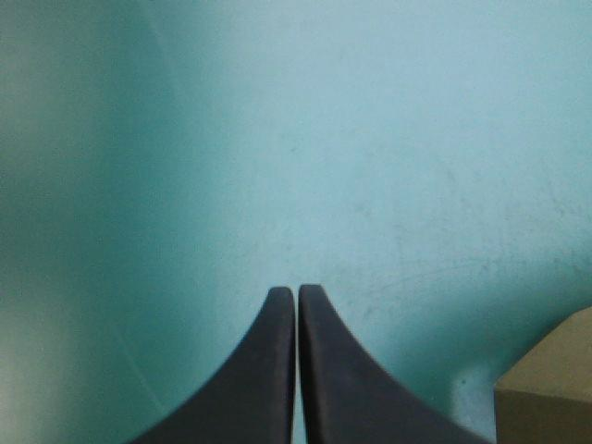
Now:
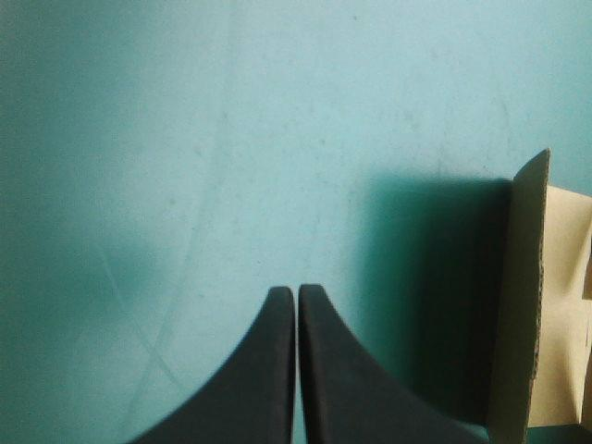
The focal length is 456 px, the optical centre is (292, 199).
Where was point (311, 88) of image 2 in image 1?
[267, 214]
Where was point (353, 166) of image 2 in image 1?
[317, 263]
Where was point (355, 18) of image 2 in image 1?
[291, 150]
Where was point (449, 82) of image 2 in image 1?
[387, 170]
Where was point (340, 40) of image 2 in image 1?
[283, 171]
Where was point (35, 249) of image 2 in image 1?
[89, 388]
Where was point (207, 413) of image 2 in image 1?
on the gripper
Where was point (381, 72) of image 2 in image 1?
[324, 183]
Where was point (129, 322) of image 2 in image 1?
hidden
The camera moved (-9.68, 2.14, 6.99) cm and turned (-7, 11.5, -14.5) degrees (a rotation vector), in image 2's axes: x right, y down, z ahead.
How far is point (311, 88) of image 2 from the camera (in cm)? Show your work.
Match in image 1: (267, 214)
Lens distortion: small
With the camera's turn undone = (267, 214) rotated by (7, -11.5, 14.5) degrees = (178, 139)
Disparity in x = 178 - 311 = -133 px
Pixels from centre = 178 - 292 = -114 px
Depth = (focal length × move right - pixels from centre × move ahead) / disparity = (456 × (-9.68) - (-114) × 6.99) / (-133) = (-4414.08 - (-796.86)) / (-133) = -3617.22 / (-133) = 27.2 cm
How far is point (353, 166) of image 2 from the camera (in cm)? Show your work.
Match in image 1: (317, 263)
Lens distortion: small
With the camera's turn undone = (317, 263) rotated by (7, -11.5, 14.5) degrees = (216, 200)
Disparity in x = 216 - 353 = -137 px
Pixels from centre = 216 - 292 = -76 px
Depth = (focal length × move right - pixels from centre × move ahead) / disparity = (456 × (-9.68) - (-76) × 6.99) / (-137) = (-4414.08 - (-531.24)) / (-137) = -3882.84 / (-137) = 28.3 cm
